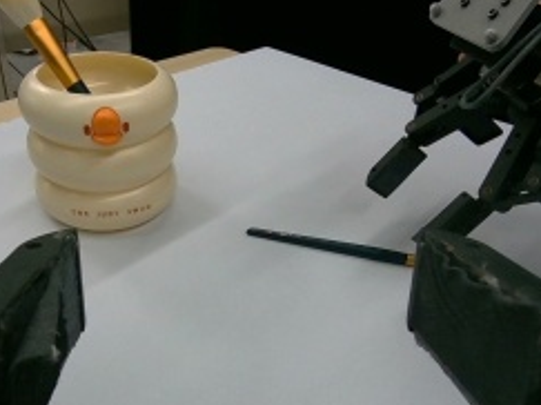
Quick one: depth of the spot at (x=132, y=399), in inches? 8.8 in.
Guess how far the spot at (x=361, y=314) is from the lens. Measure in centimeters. 29.4 cm.
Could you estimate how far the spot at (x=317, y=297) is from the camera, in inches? 11.9 in.
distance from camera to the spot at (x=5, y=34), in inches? 59.4 in.
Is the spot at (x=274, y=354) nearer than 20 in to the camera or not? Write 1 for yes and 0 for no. 1
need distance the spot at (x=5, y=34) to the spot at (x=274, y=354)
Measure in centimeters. 165.2 cm.
